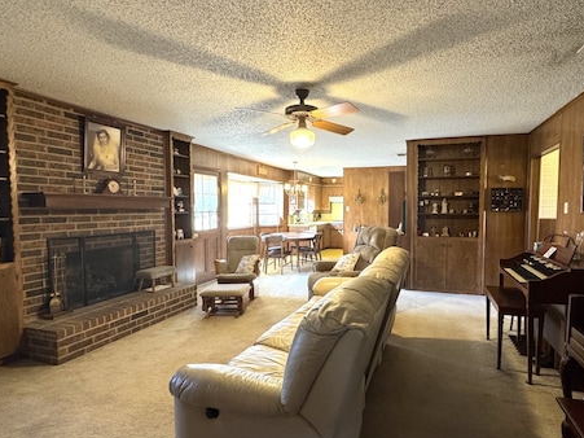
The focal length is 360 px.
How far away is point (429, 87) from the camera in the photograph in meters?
3.04

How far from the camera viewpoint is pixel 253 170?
814 cm

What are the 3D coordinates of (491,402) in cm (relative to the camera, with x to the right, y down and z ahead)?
(139, 127, 232)

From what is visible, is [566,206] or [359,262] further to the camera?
[359,262]

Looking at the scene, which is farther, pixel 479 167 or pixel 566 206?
pixel 479 167

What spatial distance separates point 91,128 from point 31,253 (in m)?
1.42

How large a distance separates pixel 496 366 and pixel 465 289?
8.52ft

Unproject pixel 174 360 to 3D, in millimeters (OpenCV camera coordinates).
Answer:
(-1012, 1246, 3199)

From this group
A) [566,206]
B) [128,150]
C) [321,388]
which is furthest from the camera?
[128,150]

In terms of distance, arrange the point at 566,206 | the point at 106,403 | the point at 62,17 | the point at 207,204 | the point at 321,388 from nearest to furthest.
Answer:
the point at 321,388
the point at 62,17
the point at 106,403
the point at 566,206
the point at 207,204

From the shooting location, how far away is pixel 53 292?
3707 millimetres

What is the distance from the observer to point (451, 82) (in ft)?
9.53

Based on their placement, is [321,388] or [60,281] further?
[60,281]

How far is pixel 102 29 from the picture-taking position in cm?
223

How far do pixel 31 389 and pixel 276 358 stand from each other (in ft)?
6.56

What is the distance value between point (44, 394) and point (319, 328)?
2.44 meters

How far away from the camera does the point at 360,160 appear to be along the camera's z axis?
24.9ft

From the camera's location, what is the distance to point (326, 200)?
12.2 meters

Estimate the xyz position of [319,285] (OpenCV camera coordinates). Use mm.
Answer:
(297, 686, 3616)

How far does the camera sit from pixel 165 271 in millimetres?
4688

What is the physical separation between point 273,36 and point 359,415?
2.21 meters

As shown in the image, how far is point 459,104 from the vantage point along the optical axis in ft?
11.5

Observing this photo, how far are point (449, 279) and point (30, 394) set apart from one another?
16.7 feet
